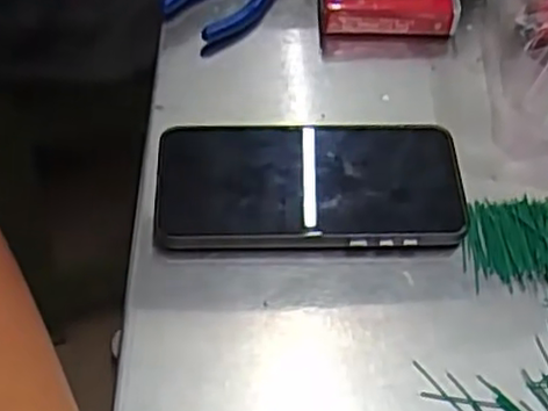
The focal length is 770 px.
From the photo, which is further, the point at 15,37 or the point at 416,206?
the point at 15,37

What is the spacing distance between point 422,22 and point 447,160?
11.7 centimetres

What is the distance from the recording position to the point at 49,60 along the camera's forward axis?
0.79 meters

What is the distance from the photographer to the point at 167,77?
482 mm

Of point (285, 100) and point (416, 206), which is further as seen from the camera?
point (285, 100)

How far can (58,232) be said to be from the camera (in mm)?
1052

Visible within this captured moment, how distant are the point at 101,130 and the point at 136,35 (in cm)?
13.8

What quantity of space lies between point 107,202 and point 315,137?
0.60 metres

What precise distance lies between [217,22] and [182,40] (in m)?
0.03

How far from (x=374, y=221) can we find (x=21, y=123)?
2.054 feet

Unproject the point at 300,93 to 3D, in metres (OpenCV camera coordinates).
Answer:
(0.016, -0.068, 0.473)

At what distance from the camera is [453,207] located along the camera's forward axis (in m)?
0.40

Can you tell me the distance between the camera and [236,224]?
39.4 cm

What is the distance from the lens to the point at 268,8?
519mm

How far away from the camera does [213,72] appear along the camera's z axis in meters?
0.49

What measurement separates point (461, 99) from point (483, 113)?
18mm

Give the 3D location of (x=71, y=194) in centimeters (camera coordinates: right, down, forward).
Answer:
(-25.8, -1.3, 99.1)

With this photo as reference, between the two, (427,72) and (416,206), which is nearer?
(416,206)

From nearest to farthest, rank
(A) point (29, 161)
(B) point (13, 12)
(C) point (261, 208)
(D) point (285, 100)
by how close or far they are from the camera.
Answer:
(C) point (261, 208) < (D) point (285, 100) < (B) point (13, 12) < (A) point (29, 161)

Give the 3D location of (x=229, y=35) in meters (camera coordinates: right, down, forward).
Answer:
(-0.028, -0.108, 0.503)

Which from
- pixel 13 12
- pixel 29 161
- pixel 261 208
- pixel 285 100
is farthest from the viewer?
pixel 29 161

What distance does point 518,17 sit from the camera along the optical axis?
0.45 meters

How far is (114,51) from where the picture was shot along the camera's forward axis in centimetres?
79.0
